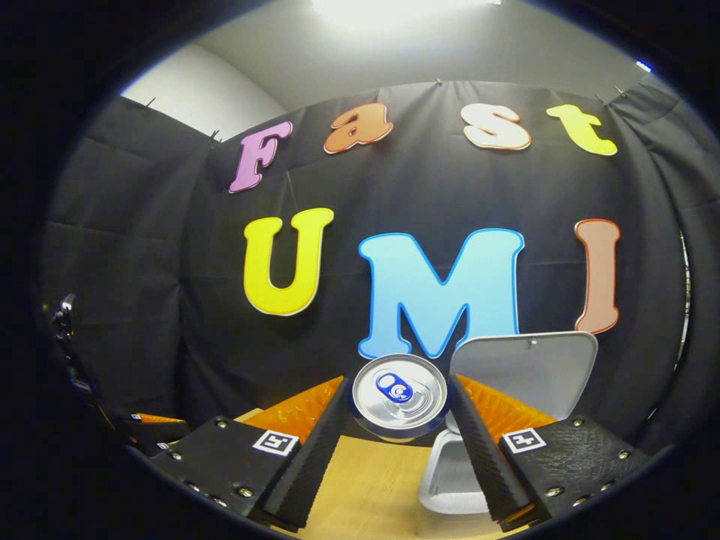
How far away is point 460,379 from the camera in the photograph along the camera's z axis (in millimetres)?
128

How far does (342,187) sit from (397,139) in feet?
0.685

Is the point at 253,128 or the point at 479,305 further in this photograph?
the point at 253,128

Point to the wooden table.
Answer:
(373,487)

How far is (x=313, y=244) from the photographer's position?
0.552 meters

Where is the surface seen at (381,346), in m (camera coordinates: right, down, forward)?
(0.041, 0.180, 0.474)

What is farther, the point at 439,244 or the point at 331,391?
the point at 439,244

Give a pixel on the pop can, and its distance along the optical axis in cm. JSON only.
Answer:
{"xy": [400, 396], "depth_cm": 11.5}

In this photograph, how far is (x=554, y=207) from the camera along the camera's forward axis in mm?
368

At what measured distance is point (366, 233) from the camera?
518mm

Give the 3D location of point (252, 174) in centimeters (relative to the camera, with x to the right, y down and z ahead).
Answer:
(-37.2, -35.8, 68.0)

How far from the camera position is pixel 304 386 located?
564 mm

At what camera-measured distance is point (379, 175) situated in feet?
1.736

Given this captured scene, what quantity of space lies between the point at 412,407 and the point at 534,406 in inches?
9.98

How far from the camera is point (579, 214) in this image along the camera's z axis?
341mm

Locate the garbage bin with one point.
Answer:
(448, 480)

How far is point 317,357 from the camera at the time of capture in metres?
0.545

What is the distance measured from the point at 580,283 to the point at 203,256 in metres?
1.041

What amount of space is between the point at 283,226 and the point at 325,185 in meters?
0.162

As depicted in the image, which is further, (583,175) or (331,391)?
(583,175)
